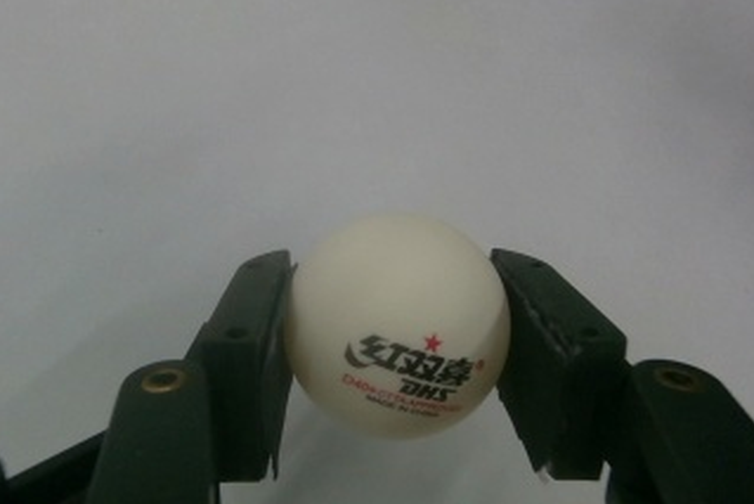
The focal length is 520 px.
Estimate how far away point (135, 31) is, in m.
0.202
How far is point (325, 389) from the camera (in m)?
0.073
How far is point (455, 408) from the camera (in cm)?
7.2
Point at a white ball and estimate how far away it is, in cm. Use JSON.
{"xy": [398, 322], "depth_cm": 6.8}
